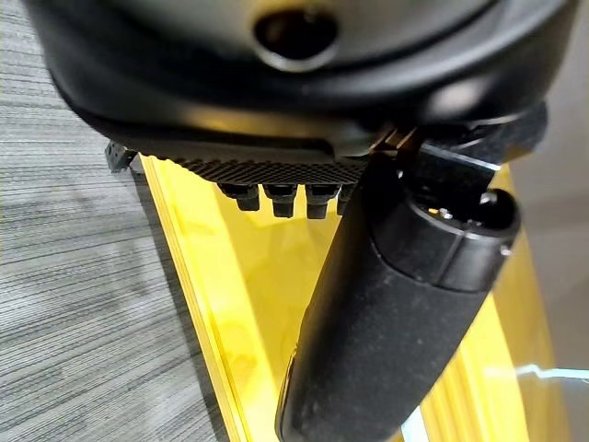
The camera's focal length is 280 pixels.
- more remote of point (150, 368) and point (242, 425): point (150, 368)
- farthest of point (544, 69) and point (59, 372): point (59, 372)
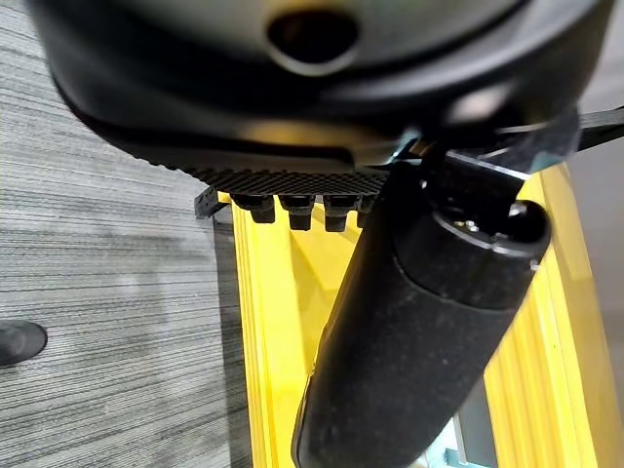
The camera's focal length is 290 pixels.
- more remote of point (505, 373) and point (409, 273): point (505, 373)
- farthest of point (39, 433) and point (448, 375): point (39, 433)
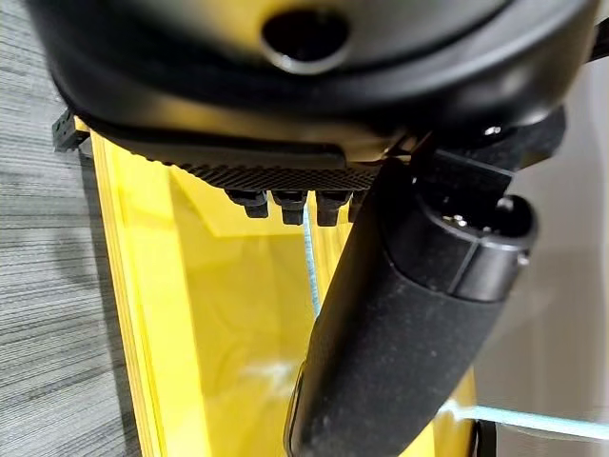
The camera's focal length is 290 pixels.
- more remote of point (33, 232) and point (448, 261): point (33, 232)
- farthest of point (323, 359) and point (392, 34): point (323, 359)
